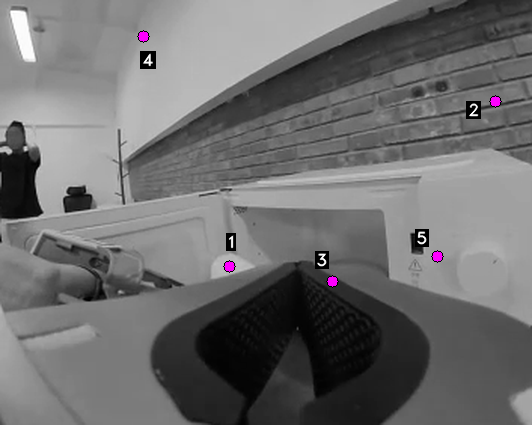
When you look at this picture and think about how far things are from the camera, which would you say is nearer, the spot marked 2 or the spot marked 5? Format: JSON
{"value": "spot marked 5"}

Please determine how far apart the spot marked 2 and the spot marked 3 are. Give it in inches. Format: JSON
{"value_in": 26.5}

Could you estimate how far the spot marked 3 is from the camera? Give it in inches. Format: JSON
{"value_in": 3.7}

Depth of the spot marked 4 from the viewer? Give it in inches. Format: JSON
{"value_in": 77.2}

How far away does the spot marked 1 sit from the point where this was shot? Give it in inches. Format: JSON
{"value_in": 12.3}

